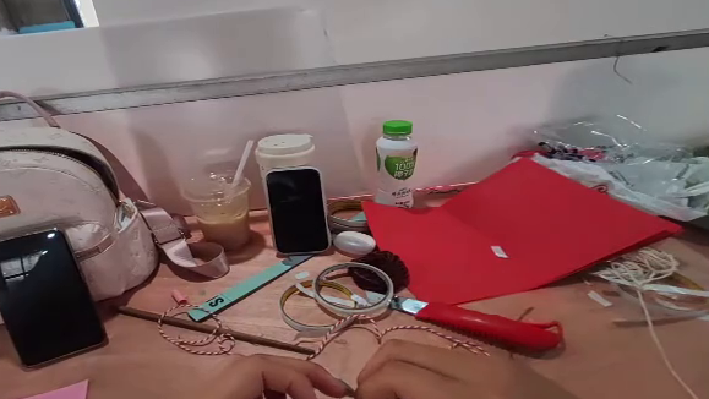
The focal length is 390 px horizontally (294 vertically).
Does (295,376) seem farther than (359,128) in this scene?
No

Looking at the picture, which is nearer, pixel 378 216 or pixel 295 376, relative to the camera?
pixel 295 376

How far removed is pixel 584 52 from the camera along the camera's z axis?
2.198 feet

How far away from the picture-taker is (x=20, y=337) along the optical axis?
0.338 m

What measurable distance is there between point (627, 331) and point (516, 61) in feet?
1.578

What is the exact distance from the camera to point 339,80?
507 mm

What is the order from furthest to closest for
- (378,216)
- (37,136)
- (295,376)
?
(378,216) > (37,136) > (295,376)

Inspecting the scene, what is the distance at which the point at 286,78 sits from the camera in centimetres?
49.7

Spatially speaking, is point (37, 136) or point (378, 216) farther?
point (378, 216)

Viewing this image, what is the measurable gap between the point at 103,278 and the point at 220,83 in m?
0.349

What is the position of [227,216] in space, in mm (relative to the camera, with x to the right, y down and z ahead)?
(-173, 31, 508)

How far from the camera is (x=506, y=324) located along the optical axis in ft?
1.384

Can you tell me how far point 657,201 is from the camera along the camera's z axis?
0.610 m

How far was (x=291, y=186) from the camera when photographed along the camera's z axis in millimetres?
853

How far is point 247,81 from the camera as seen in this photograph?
0.487 m

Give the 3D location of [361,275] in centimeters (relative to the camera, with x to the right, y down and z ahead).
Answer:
(0.4, 11.8, 49.2)

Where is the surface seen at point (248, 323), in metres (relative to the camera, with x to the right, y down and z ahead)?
(-0.114, 0.174, 0.420)

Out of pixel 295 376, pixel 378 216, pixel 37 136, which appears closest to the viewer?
pixel 295 376

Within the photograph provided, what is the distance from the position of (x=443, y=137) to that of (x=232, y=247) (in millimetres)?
459

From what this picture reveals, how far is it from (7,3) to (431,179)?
386.8 cm

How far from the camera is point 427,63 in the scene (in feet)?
1.813

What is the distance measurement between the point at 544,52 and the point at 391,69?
27.5cm

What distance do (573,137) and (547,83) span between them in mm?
150
